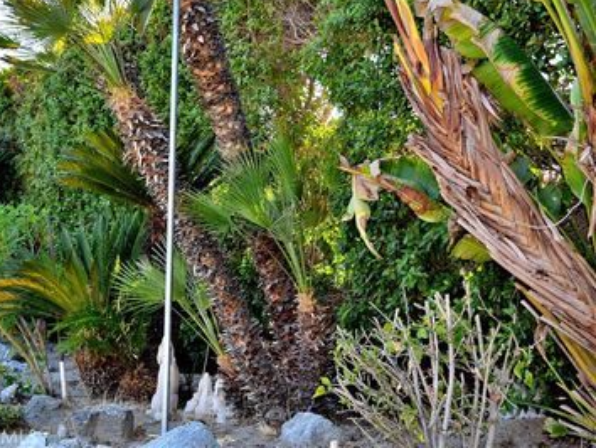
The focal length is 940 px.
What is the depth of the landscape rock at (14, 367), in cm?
1081.2
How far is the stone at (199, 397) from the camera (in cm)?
783.2
